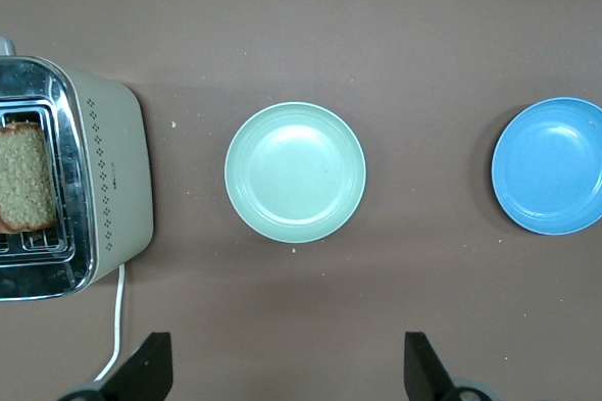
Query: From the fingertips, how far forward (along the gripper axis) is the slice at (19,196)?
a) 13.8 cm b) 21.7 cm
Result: b
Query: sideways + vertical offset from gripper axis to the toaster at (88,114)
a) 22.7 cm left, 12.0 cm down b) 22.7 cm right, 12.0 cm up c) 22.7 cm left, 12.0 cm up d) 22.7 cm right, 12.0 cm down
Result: c
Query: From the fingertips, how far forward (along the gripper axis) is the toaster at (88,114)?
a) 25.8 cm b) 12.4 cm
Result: a
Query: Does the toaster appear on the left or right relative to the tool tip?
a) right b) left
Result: b
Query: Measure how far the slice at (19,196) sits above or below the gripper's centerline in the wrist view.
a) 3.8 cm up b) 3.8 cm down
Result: a
